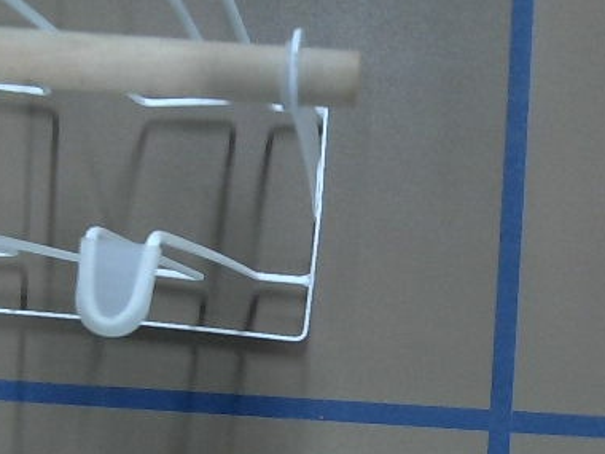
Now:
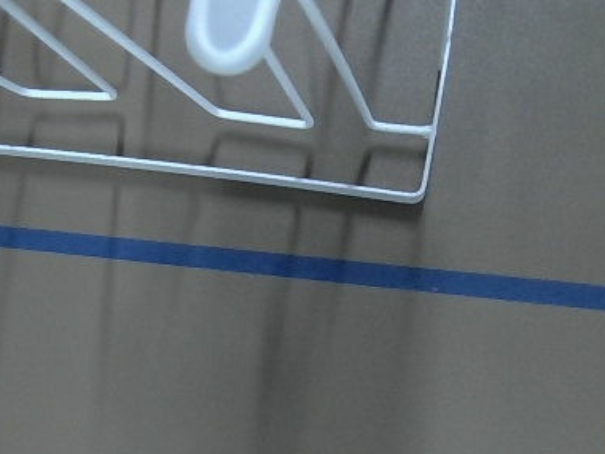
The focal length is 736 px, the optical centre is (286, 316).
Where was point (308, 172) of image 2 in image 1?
[202, 315]
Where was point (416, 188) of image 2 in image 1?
[299, 332]
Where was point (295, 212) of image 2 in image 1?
[192, 352]
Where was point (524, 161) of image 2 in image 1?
[393, 301]
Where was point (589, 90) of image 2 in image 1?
[444, 237]
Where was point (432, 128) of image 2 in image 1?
[310, 277]
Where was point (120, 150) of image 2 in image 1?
[23, 300]
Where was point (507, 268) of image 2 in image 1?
[383, 396]
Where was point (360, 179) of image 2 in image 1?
[249, 320]
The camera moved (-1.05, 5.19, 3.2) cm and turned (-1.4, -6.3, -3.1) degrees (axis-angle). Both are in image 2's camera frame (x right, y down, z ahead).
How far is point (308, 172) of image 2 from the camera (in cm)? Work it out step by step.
Match in image 1: (202, 315)
Lens distortion: small
Corrected for the turn = (202, 315) rotated by (1.4, 6.3, 3.1) degrees = (284, 295)
Shift in y = 295 − 172 = 123 px
Pixels from centre = 295 − 316 = -21 px
Depth = (focal length × move down − pixels from centre × move ahead) / shift = (736 × 5.19 − (-21) × 3.2) / 123 = (3819.84 − (-67.2)) / 123 = 3887.04 / 123 = 31.6 cm
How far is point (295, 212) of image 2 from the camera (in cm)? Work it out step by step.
Match in image 1: (192, 352)
Lens distortion: small
Corrected for the turn = (192, 352) rotated by (1.4, 6.3, 3.1) degrees = (272, 331)
Shift in y = 331 − 212 = 119 px
Pixels from centre = 331 − 316 = 15 px
Depth = (focal length × move down − pixels from centre × move ahead) / shift = (736 × 5.19 − 15 × 3.2) / 119 = (3819.84 − 48) / 119 = 3771.84 / 119 = 31.7 cm
